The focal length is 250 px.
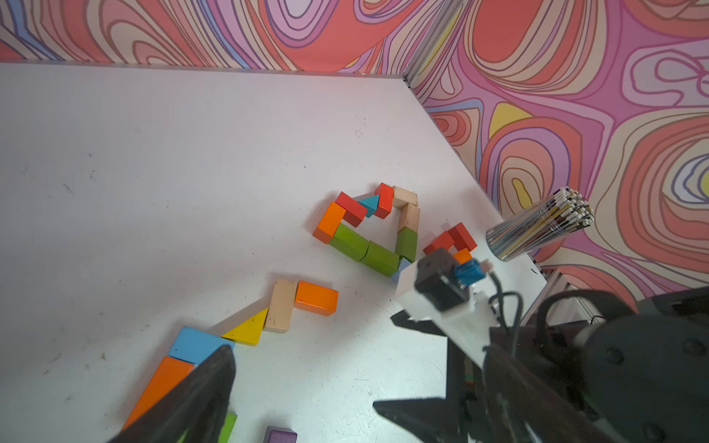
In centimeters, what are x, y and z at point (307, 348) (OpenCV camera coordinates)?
(-6.4, 16.2, 34.2)

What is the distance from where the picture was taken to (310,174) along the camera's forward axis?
47.8cm

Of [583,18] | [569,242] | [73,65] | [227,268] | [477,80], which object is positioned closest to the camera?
[227,268]

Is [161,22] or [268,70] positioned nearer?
[161,22]

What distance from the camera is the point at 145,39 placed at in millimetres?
427

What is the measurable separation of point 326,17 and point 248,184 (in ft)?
1.401

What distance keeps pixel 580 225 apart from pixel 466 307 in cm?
46.5

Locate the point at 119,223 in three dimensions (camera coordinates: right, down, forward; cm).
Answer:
(-29.7, 0.3, 31.5)

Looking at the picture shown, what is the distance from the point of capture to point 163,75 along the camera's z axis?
44.0cm

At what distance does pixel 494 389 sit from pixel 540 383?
1.8 centimetres

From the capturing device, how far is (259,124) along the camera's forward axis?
48.1 centimetres

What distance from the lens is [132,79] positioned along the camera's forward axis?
0.411 m

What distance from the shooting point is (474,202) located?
0.670 metres

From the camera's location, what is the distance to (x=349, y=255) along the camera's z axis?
427 millimetres

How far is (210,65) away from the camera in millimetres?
512

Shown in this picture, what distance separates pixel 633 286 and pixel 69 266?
3.336ft

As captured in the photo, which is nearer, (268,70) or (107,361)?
(107,361)

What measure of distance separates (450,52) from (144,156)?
81.7 centimetres

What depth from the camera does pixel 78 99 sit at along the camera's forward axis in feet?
1.184

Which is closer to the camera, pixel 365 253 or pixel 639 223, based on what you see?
pixel 365 253

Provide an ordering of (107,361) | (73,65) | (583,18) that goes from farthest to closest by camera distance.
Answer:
(583,18) > (73,65) > (107,361)

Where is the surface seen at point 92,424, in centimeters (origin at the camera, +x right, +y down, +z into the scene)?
(-24.6, 17.8, 23.8)

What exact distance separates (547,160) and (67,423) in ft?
3.017
